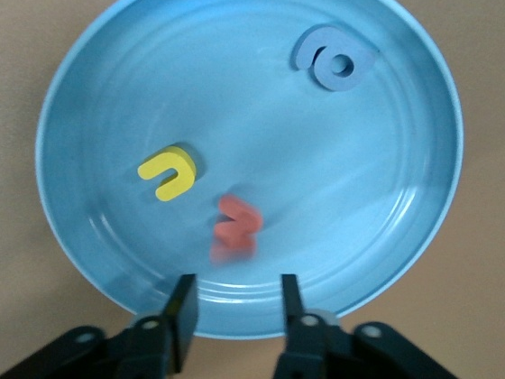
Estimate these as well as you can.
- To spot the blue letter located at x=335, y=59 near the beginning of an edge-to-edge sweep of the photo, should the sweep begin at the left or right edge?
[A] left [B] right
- B
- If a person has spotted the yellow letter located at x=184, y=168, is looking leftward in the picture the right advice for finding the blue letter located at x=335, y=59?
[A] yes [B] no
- B
